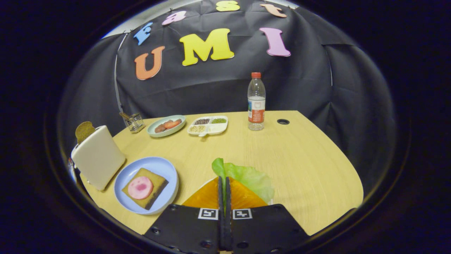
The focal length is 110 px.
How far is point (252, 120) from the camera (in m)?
0.411
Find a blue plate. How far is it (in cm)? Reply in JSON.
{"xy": [165, 167], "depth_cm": 25.4}
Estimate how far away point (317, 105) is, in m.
0.622
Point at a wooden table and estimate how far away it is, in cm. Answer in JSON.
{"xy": [299, 158], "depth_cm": 24.9}
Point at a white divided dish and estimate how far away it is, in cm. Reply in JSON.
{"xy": [208, 125], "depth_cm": 48.4}
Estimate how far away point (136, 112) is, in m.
0.780
